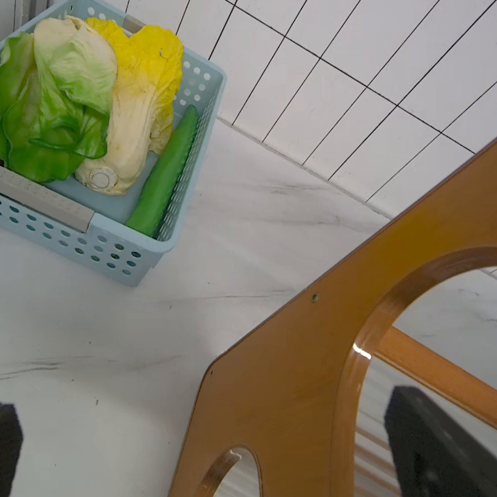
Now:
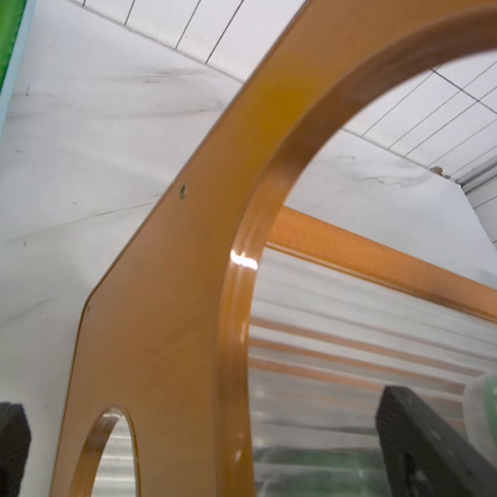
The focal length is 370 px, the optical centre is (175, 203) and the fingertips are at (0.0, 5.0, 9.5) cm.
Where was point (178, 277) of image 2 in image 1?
[303, 356]
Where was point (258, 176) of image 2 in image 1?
[370, 300]
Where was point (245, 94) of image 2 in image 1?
[372, 241]
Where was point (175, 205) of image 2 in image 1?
[306, 306]
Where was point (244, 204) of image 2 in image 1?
[358, 316]
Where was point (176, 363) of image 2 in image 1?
[297, 415]
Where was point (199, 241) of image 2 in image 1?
[324, 337]
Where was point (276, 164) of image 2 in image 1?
[388, 299]
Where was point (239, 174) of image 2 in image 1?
[361, 297]
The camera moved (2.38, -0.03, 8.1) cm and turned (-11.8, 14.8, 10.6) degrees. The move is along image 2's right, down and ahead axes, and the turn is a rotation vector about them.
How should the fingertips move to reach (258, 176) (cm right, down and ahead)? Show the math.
In image 1: (370, 300)
Lens distortion: small, but non-square pixels can throw off triangulation
Depth ≈ 10.1 cm
Right of the camera = (x − centre x) × depth ÷ focal length = (258 − 175) × 10.1 ÷ 370 = 2.3 cm
Down from the camera = (y − centre y) × depth ÷ focal length = (176 − 203) × 10.1 ÷ 370 = -0.7 cm
From the fingertips = (right, down, depth) − fingertips = (2.3, -0.7, 10.1) − (0.0, 5.0, 9.5) = (2.3, -5.7, 0.6) cm
Between the fingers? no
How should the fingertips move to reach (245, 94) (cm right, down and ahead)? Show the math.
In image 1: (372, 241)
Lens distortion: small, but non-square pixels can throw off triangulation
Depth ≈ 12.3 cm
Right of the camera ≈ 2.3 cm
Down from the camera ≈ -3.4 cm
From the fingertips = (right, down, depth) − fingertips = (2.3, -3.4, 12.3) − (0.0, 5.0, 9.5) = (2.3, -8.4, 2.8) cm
Between the fingers? no
